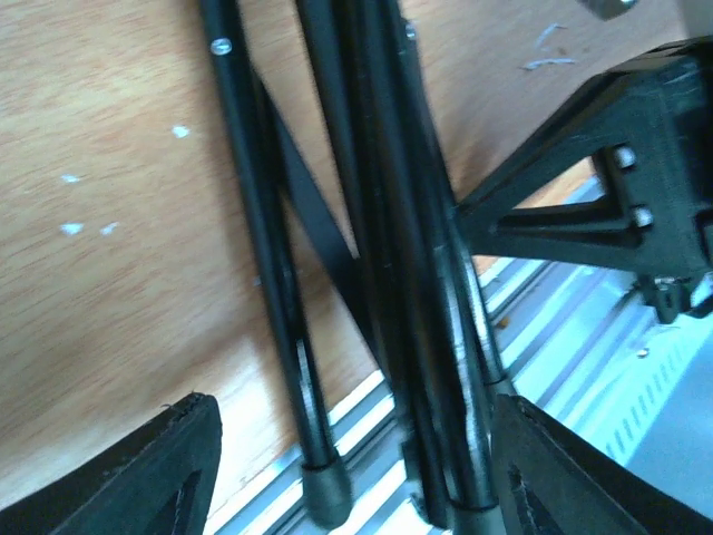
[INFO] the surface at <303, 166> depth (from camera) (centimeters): 15.0
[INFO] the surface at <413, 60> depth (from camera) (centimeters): 11.3
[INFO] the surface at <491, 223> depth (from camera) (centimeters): 16.7
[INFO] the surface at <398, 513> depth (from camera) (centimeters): 18.2
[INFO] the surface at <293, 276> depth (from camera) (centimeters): 14.7
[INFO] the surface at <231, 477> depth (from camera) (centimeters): 14.7
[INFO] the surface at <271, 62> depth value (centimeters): 15.2
